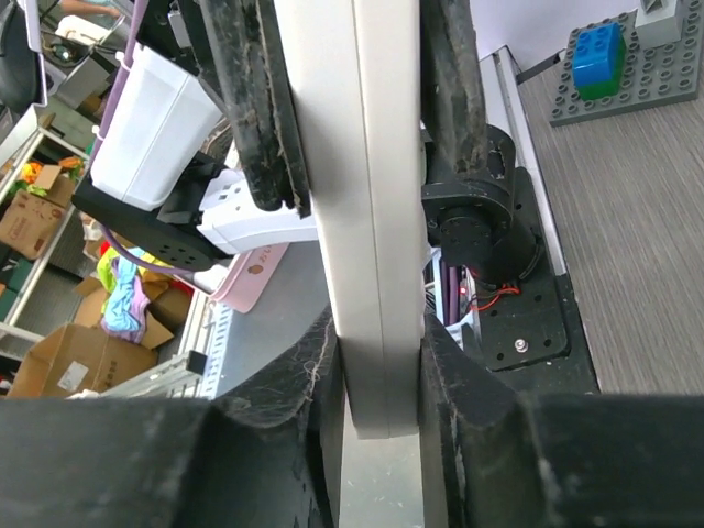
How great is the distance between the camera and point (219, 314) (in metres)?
0.730

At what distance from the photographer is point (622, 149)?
398mm

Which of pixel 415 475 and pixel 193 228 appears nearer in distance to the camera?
pixel 415 475

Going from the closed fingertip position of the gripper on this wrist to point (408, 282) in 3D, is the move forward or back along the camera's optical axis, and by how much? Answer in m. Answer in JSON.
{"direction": "back", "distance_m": 0.049}

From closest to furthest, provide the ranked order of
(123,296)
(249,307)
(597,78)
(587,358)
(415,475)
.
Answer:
(587,358)
(415,475)
(597,78)
(249,307)
(123,296)

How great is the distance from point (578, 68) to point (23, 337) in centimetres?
353.9

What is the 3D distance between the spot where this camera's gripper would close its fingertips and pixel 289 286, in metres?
0.501

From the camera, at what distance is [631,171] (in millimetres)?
381

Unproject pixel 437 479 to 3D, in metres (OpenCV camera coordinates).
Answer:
(0.017, 0.042, 0.091)

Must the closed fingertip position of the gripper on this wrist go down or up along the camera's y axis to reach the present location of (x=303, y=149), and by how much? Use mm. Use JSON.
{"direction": "up", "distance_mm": 36}

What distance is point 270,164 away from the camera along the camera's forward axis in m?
0.070

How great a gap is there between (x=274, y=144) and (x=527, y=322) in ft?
1.133

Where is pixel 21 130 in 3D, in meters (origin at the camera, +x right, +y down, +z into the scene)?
(-0.343, -0.139, 0.525)

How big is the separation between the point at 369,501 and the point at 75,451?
0.412 m

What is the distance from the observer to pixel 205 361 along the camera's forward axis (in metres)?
0.689

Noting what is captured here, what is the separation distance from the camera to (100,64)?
0.625 m

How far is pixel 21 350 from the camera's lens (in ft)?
10.586

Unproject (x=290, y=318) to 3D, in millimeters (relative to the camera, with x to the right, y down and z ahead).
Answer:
(-75, 68, 607)

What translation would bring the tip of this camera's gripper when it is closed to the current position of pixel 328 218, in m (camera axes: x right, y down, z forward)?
(-0.015, -0.026, -0.060)

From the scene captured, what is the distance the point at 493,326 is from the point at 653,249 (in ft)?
0.449

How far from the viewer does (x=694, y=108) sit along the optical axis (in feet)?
1.210

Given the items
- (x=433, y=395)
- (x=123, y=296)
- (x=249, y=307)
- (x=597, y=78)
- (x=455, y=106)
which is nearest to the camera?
(x=455, y=106)

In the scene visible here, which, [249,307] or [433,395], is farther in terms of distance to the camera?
[249,307]

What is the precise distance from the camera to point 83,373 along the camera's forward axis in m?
2.254

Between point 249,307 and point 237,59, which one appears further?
point 249,307

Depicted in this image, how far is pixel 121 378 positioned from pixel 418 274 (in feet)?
8.504

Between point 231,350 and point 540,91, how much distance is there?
0.505 meters
